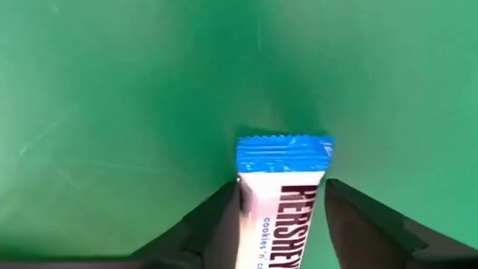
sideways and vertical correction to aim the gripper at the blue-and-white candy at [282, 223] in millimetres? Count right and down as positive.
(0, 5)
